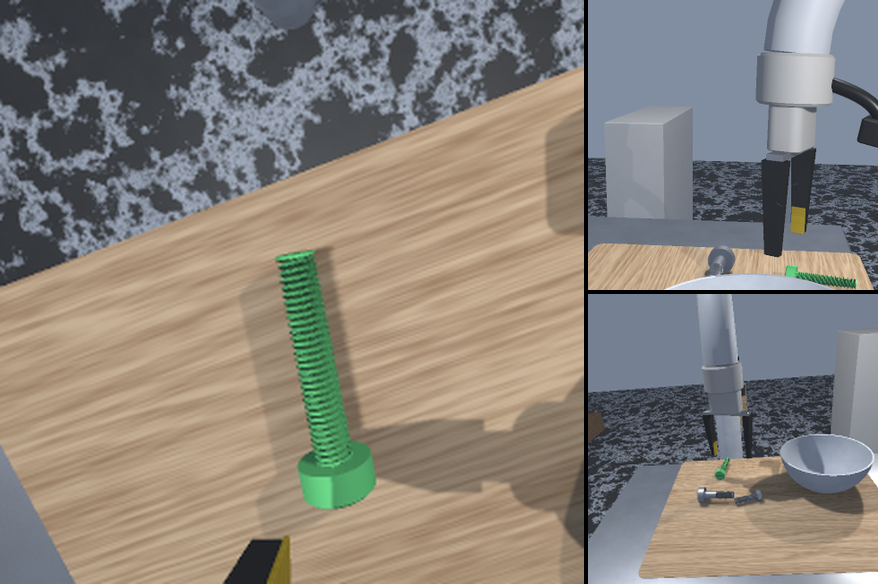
### Checking: how far is pixel (204, 95) from my camera right now?
94.6 centimeters

### What is the true 3D distance from pixel (242, 433) to pixel (57, 223)?
94.4 centimeters

### Relative to the camera, is pixel (23, 152) nearer than pixel (396, 368)?
no

### How far off is pixel (242, 433) from whoever took this picture?
18.1 centimeters

### Estimate the distance that separates pixel (309, 353) and pixel (204, 95).
87.2 centimeters

### Camera distance of pixel (57, 223)?
103.3 centimeters

### Tell me the distance between the camera and pixel (309, 353).
15.5 centimeters

